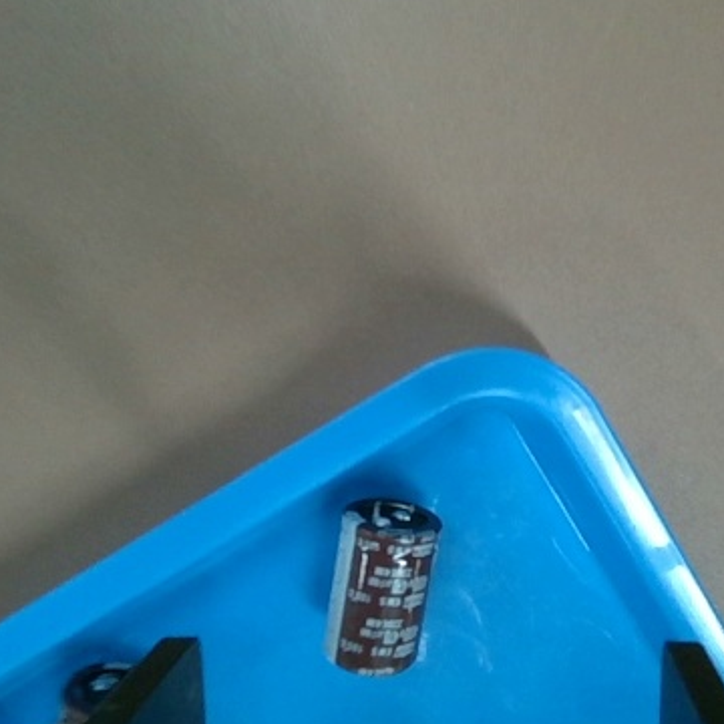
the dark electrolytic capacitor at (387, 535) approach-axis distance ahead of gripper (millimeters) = 59
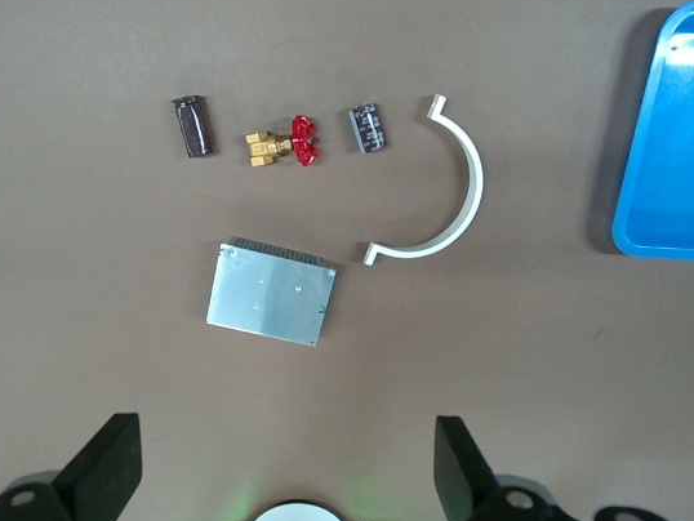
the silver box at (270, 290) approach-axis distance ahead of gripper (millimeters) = 397
